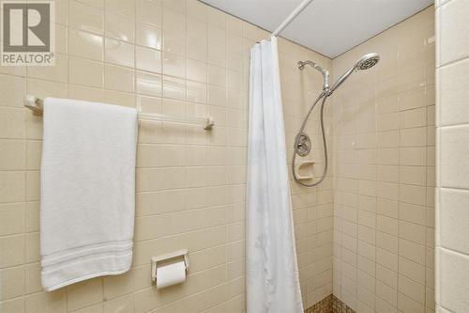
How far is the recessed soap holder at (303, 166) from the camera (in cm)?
133.6
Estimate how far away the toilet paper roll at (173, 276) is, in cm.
85.1
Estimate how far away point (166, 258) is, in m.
0.878
